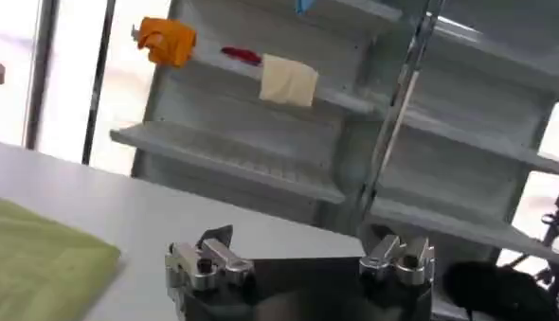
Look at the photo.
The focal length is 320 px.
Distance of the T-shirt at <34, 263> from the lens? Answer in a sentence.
Relative to the camera, the T-shirt at <34, 263> sits at a depth of 33.7 centimetres.
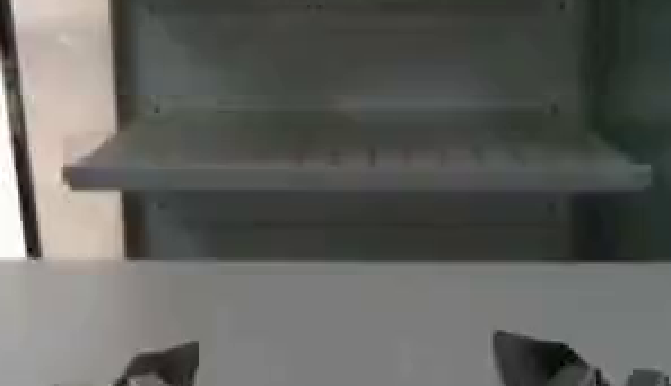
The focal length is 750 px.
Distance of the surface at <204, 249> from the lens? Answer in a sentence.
Relative to the camera, the surface at <204, 249> sits at a depth of 156.9 centimetres.
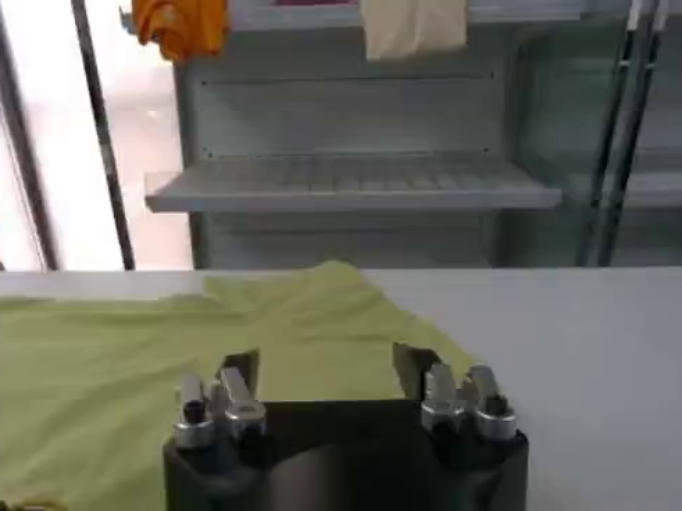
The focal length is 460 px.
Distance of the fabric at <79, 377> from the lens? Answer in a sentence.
Relative to the camera, the fabric at <79, 377> sits at a depth of 31.5 centimetres.
